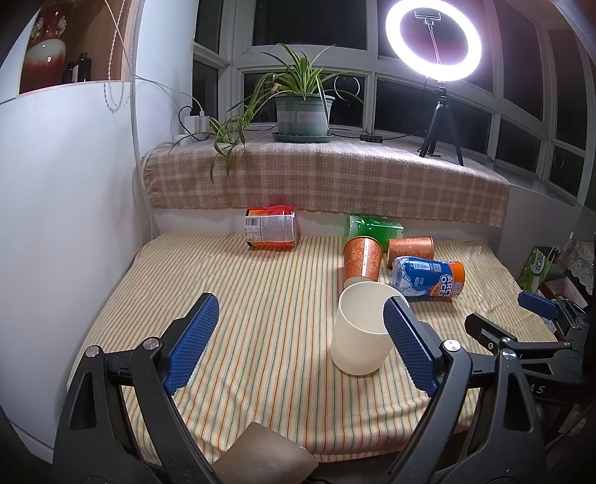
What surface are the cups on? They are on a surface covered with a striped cloth.
Find the depth of the cream paper cup at column 359, row 335. In metres, please. Digits only. 0.193
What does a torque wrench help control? How tightly a bolt is turned
How far does the point at column 169, row 189 lie from the point of view of this shot? In metres, please. Digits only. 0.467
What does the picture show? Black gripper arms with blue pads reach over a cloth-covered surface holding cups and containers, with a potted plant and a lit ring light by the windows behind.
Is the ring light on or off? Switched on
